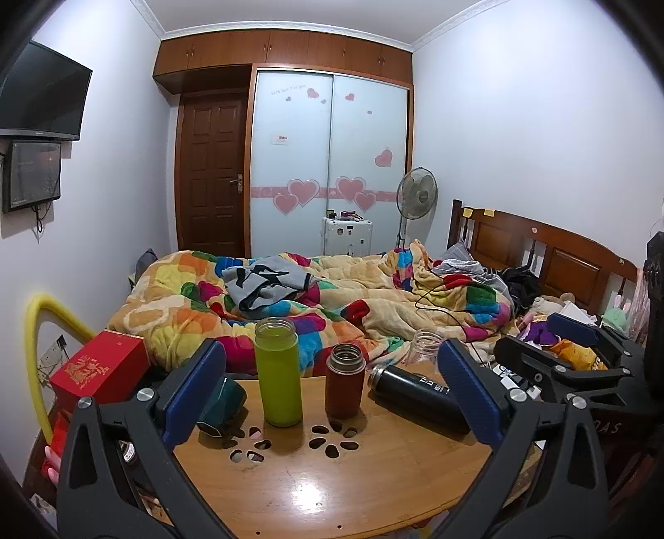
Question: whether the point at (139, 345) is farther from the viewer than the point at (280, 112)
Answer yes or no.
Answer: no

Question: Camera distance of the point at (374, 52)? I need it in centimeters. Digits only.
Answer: 184.9

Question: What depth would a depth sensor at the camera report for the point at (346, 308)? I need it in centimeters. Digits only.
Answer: 85.2

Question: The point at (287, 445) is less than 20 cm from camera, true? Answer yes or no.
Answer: no

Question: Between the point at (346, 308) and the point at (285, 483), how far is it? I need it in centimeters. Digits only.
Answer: 63.3

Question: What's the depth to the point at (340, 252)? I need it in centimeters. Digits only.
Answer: 198.2

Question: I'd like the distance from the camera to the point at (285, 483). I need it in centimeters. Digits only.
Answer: 24.8

